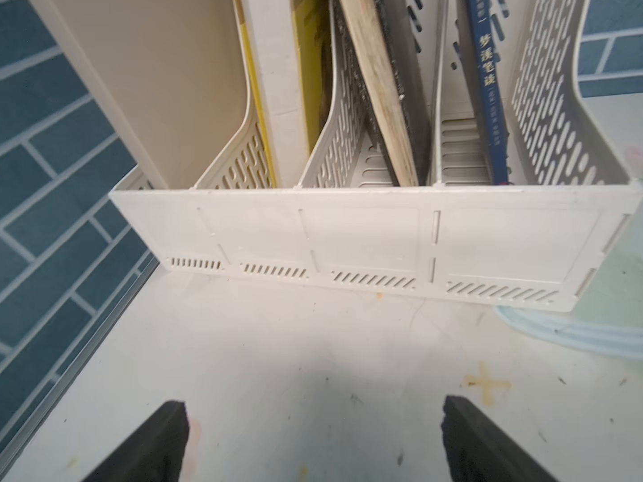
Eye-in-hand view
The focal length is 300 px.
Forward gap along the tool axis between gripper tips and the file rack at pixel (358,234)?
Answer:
Roughly 0.108 metres.
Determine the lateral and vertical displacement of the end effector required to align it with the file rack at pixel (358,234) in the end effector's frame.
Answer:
Right by 0.029 metres, up by 0.001 metres.
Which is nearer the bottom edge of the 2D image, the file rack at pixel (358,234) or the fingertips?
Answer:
The fingertips.
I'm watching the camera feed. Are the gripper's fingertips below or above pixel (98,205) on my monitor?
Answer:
Below.
